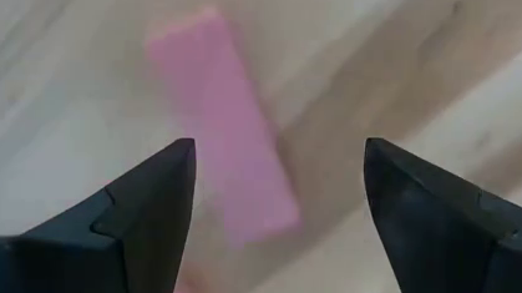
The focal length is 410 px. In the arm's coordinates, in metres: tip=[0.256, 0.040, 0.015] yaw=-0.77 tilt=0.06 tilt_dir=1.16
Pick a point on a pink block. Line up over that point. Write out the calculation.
Pink block: at (192, 52)
Spot straight below the gripper: (278, 121)
Error right in the image ≈ -0.028 m
Error up in the image ≈ 0.023 m
Image right, in the arm's axes = (cos(yaw), sin(yaw)) = (cos(-0.77), sin(-0.77)) = (0.718, -0.696)
Image up, in the arm's axes = (-sin(yaw), cos(yaw)) = (0.696, 0.718)
Move = error right × image right + error up × image up = -0.028 × (0.718, -0.696) + 0.023 × (0.696, 0.718) = (-0.004, 0.036) m
Goal = tip + move = (0.256, 0.040) + (-0.004, 0.036) = (0.252, 0.076) m
Length of the move = √((-0.004)² + 0.036²) = 0.036 m
Lined up to begin with (within 0.02 m)? 0.036 ≥ 0.02, so no
